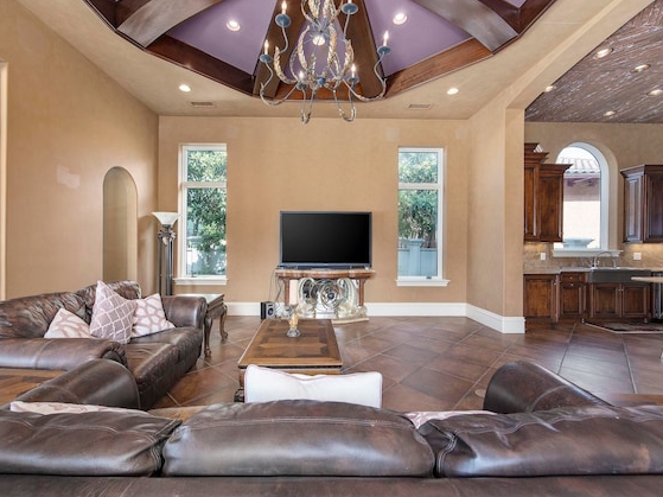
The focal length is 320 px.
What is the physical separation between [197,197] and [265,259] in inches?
60.3

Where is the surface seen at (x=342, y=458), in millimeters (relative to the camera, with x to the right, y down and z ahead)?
(19, 412, 633)

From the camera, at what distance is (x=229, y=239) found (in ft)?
16.9

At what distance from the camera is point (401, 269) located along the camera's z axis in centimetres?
545

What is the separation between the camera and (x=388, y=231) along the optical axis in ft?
17.4

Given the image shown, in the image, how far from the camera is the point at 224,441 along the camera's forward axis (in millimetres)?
635

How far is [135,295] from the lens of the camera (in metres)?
2.96

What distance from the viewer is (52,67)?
2.95 meters

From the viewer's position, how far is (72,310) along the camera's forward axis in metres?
2.31

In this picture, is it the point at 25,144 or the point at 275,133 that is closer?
the point at 25,144

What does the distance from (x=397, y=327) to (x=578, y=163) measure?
4.39 meters

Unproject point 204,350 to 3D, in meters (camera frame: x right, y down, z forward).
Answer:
(-1.32, 1.05, 3.26)

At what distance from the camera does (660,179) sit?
5.29m

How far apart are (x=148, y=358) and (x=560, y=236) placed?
18.3 feet

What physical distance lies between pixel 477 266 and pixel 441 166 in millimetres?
1737

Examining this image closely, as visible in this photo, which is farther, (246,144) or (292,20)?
(246,144)

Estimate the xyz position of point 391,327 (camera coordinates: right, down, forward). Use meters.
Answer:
(0.83, 1.11, 4.53)

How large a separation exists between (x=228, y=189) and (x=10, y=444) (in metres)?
4.84

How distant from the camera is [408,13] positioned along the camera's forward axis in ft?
11.0

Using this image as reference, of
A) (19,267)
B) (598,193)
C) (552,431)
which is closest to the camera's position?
(552,431)

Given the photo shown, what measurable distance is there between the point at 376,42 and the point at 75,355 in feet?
13.2

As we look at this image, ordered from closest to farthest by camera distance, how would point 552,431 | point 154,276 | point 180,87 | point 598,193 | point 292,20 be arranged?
point 552,431, point 292,20, point 180,87, point 154,276, point 598,193
